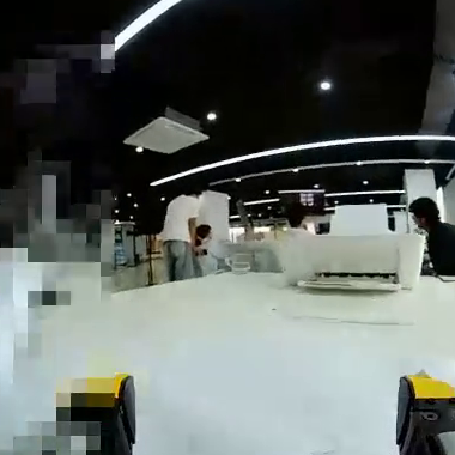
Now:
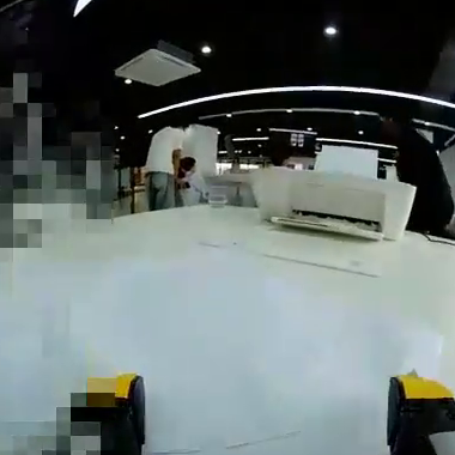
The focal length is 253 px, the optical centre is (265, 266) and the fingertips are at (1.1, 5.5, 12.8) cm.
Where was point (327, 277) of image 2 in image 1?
[358, 330]
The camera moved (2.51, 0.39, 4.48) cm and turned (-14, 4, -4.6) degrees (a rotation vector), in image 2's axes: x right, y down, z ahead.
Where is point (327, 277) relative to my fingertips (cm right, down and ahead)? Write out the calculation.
Same point in image 1: (358, 330)
Lens distortion: small
With the camera's turn undone = (358, 330) rotated by (14, -4, 4.6) degrees = (333, 272)
Shift in x = 333 − 327 = 6 px, too small to triangulate
Estimated depth ≈ 30.6 cm
Right of the camera = (x − centre x) × depth / focal length = (327 − 265) × 30.6 / 253 = 7.5 cm
Down from the camera = (y − centre y) × depth / focal length = (277 − 266) × 30.6 / 253 = 1.3 cm
From the fingertips = (right, down, depth) − fingertips = (7.5, 1.3, 30.6) − (1.1, 5.5, 12.8) = (6.4, -4.2, 17.8) cm
Between the fingers? no
